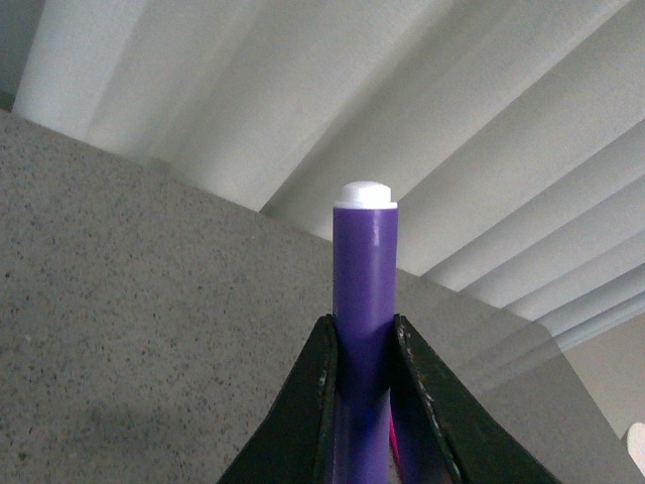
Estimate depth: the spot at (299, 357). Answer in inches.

~3.2 in

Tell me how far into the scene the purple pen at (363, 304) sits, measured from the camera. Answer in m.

~0.090 m

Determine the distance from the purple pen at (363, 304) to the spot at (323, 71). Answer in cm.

~29.3 cm

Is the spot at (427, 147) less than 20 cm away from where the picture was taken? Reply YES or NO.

NO

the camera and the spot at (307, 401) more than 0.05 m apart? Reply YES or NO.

YES

